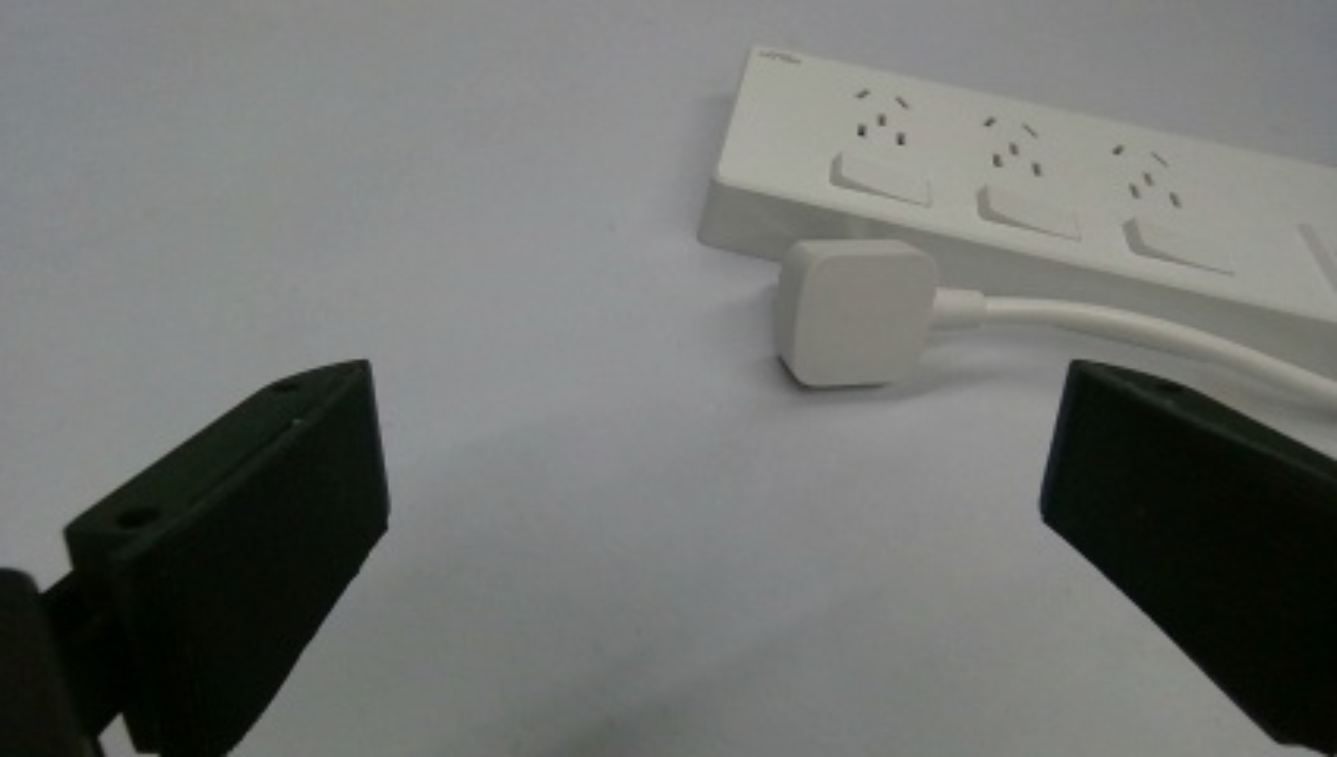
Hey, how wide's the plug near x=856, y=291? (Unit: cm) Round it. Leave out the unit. 4
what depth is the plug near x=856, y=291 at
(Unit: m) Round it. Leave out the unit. 0.17
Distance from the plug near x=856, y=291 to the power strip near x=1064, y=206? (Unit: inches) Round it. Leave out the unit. 4
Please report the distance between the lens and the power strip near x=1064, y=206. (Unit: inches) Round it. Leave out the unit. 8
